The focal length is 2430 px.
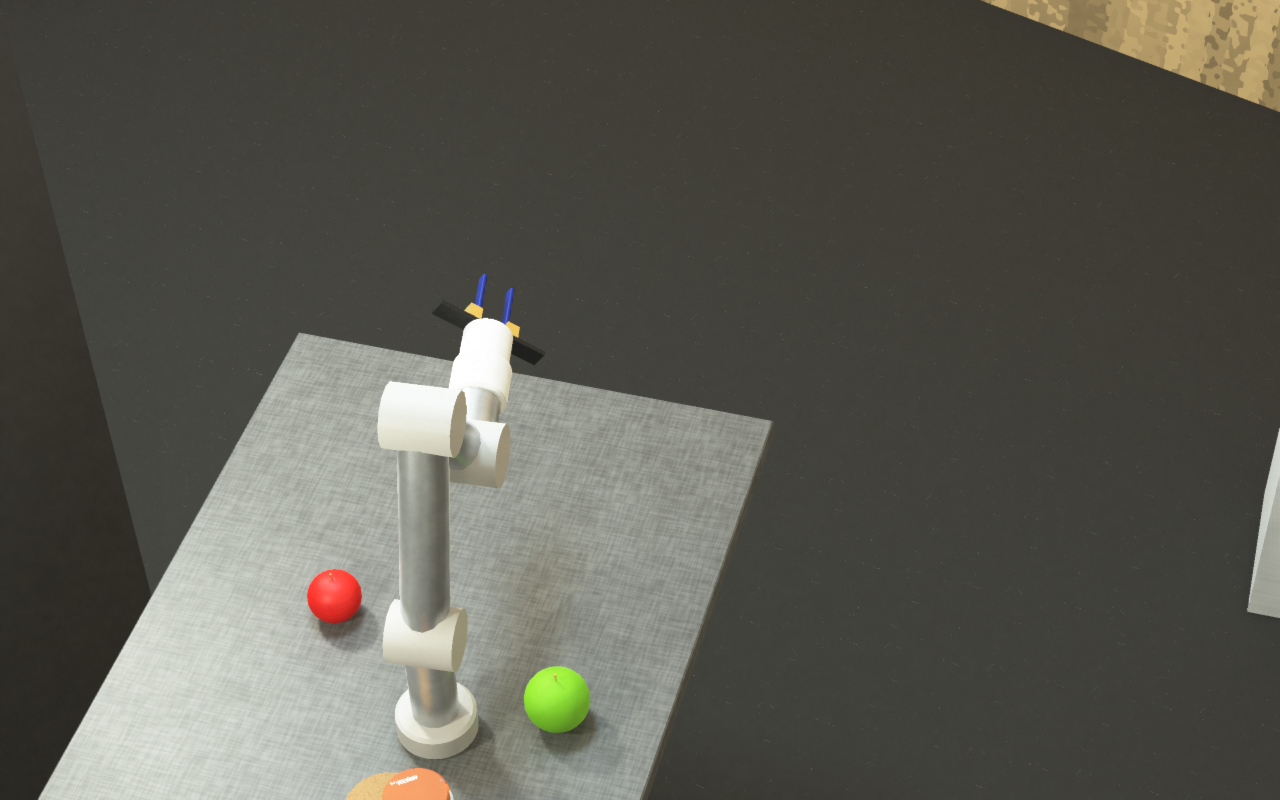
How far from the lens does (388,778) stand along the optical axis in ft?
8.753

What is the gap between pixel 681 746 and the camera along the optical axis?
3643 mm

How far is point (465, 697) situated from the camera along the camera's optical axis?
2.706 m

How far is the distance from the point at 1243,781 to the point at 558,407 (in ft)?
4.070

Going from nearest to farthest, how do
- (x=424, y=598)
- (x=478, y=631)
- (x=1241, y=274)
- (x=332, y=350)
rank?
(x=424, y=598) → (x=478, y=631) → (x=332, y=350) → (x=1241, y=274)

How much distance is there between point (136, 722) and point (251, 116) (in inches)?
87.44

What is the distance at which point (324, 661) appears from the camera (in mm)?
2792

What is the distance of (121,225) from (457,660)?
2160mm

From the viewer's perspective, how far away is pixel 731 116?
4713mm

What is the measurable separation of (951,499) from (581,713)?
1.438m

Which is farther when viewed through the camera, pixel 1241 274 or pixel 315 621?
pixel 1241 274

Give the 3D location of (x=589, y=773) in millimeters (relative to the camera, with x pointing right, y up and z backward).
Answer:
(-56, -411, -2671)

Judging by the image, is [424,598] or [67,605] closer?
[424,598]

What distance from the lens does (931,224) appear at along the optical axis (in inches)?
176.10

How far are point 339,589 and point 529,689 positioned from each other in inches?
10.63

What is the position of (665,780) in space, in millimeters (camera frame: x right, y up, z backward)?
(38, -565, -3600)

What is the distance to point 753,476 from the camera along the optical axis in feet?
9.790

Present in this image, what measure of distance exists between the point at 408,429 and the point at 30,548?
104.5 cm

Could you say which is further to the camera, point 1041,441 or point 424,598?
point 1041,441

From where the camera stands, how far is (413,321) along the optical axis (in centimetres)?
432.1

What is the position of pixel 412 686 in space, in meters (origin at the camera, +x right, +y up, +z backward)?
(-0.247, -0.312, -2.637)

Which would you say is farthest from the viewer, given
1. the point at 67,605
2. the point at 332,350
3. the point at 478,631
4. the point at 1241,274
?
the point at 1241,274

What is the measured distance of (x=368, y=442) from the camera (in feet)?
9.973
